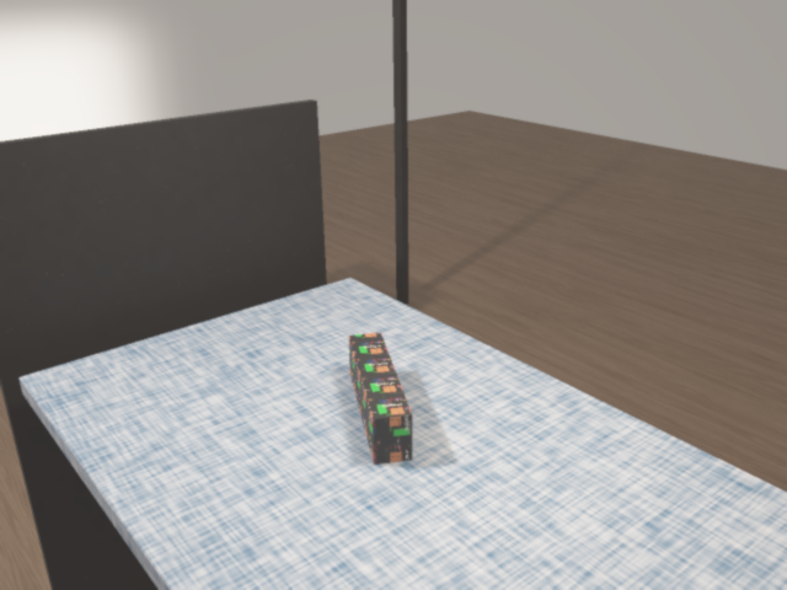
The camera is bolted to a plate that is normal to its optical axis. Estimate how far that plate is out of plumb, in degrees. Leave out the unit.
23

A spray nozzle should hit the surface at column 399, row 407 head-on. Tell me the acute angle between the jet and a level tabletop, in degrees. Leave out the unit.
90

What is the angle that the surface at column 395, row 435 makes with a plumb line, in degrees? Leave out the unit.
0

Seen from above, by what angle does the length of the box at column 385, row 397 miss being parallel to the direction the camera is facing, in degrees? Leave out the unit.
10

